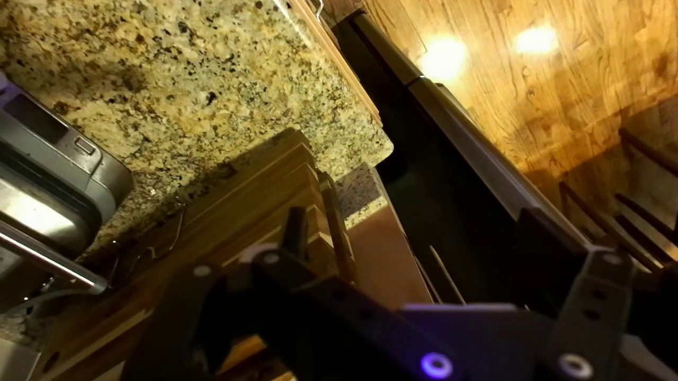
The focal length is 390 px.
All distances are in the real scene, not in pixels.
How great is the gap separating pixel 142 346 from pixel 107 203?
1.777 feet

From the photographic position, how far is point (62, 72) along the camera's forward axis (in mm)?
505

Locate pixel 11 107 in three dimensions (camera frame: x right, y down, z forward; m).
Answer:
(-0.396, -0.100, 0.466)

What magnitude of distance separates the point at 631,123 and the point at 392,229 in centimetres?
214.7

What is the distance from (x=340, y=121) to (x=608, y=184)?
7.667 ft

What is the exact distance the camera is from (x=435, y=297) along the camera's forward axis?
1.510 feet

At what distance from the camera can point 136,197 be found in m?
0.631

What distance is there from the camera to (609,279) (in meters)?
0.105

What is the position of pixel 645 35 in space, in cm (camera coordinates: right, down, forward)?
(137.8, -70.9, 176.3)

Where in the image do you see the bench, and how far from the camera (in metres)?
(185, 106), 0.561 metres

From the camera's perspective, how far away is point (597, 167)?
2.226 metres

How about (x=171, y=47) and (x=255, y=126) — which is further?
(x=255, y=126)

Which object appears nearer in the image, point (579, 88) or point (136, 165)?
point (136, 165)

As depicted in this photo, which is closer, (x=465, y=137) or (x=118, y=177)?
(x=118, y=177)

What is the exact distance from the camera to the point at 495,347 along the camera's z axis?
0.275ft

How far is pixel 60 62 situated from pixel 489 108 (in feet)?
5.719

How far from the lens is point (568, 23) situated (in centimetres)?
165.8

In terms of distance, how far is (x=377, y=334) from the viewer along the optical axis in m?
0.077
